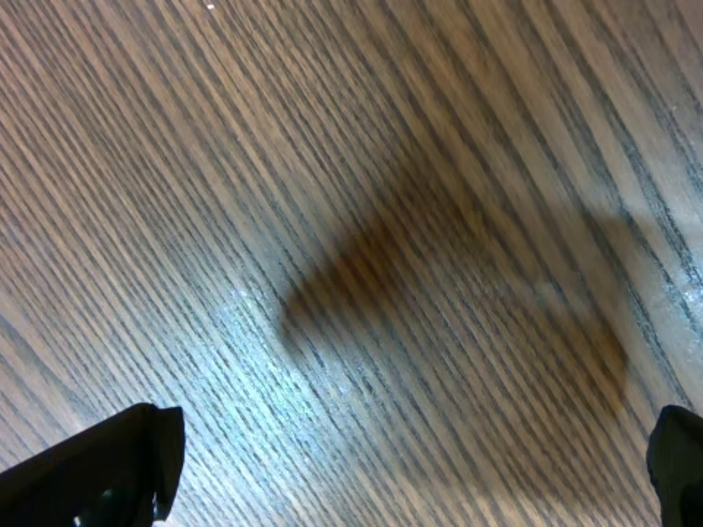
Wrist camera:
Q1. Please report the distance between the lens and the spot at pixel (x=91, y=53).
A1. 0.119 m.

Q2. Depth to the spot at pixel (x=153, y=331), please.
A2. 0.133 m.

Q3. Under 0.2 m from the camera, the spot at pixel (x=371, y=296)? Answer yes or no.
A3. Yes.

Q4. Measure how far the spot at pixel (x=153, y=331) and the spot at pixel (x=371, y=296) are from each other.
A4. 0.062 m.

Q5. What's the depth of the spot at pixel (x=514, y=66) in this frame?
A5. 0.096 m.

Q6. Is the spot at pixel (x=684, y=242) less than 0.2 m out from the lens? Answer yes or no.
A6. Yes.

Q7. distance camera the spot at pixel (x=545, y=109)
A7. 0.096 m.

